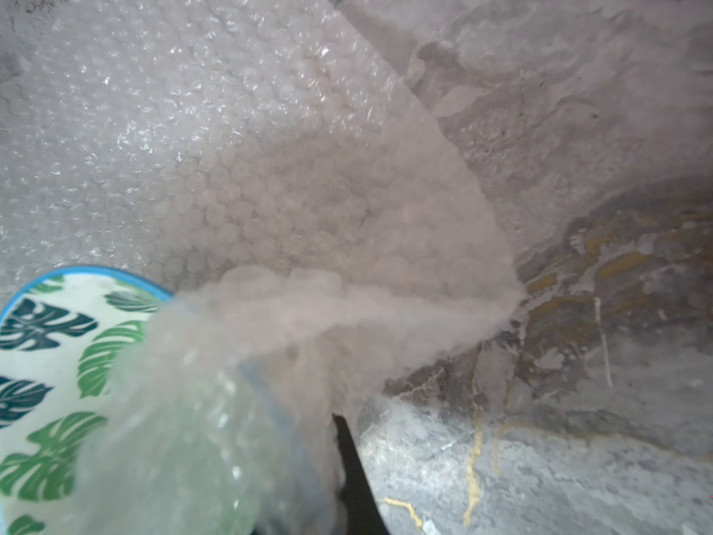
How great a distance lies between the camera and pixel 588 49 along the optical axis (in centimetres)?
10.6

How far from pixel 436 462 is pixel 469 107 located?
0.416 ft

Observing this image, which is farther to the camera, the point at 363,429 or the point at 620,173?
the point at 363,429

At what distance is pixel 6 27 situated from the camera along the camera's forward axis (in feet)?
0.54

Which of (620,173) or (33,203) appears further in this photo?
(33,203)

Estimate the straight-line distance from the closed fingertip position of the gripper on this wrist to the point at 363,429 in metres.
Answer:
0.04

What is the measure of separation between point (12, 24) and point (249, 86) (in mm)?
186

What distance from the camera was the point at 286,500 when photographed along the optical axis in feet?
0.20

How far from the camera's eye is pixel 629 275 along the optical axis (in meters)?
0.11

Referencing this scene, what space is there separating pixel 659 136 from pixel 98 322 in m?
0.20

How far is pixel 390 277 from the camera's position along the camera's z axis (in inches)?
4.84

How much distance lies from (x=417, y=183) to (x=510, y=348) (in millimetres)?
66

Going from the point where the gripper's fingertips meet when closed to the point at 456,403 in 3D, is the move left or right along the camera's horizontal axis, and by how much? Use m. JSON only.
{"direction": "right", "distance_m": 0.048}

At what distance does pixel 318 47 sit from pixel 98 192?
138 millimetres

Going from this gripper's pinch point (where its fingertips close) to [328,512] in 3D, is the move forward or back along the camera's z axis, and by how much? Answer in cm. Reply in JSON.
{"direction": "back", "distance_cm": 2.9}

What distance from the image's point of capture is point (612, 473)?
11.1 cm

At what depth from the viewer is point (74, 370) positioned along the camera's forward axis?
11.2 cm

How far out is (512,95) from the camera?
111 mm

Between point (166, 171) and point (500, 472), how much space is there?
0.19 meters

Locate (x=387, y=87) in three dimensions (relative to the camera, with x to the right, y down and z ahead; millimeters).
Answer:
(11, -66, 119)

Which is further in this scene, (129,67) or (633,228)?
(129,67)

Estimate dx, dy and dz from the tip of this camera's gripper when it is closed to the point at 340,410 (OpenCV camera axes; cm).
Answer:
(0.3, 0.6, 3.1)

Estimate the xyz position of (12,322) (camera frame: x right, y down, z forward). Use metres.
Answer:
(-0.128, 0.019, 0.097)

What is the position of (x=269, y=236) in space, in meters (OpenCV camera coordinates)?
(-0.041, -0.013, 0.133)

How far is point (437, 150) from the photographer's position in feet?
0.38
